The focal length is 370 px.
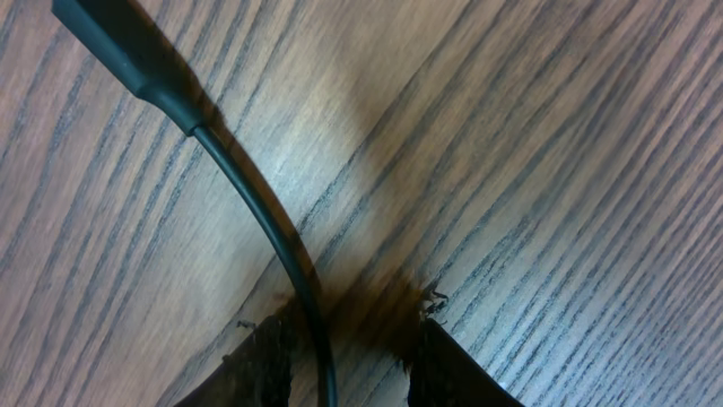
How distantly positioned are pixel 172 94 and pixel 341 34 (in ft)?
0.140

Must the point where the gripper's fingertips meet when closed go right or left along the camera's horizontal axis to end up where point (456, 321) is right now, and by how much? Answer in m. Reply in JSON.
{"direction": "right", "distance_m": 0.026}

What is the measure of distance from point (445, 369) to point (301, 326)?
0.143 feet

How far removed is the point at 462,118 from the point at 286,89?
44 mm

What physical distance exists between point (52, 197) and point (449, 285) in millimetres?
106

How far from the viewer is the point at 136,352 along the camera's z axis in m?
0.100

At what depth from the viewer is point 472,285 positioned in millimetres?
95

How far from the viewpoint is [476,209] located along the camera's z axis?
9.2cm

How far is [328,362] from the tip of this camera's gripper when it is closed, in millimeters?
11

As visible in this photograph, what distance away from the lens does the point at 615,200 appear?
0.299 ft

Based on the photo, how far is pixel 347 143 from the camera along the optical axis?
3.57 inches

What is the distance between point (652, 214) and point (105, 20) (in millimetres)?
139

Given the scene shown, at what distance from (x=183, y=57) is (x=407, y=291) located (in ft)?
0.266

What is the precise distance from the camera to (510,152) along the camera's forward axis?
9.0cm

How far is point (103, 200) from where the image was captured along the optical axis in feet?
0.310

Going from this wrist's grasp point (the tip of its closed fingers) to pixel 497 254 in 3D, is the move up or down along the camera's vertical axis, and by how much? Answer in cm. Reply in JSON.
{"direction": "up", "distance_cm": 2.1}

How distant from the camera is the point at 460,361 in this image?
0.069 m

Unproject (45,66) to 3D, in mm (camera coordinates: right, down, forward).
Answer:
(-78, -34, 90)

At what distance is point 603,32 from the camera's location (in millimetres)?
86

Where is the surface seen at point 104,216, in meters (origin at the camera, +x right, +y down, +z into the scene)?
(-0.067, 0.004, 0.095)

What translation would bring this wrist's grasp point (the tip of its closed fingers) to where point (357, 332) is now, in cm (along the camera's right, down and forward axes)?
(0.0, 0.0, 0.3)

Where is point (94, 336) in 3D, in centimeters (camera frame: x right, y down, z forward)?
(-7.3, 3.7, 10.0)
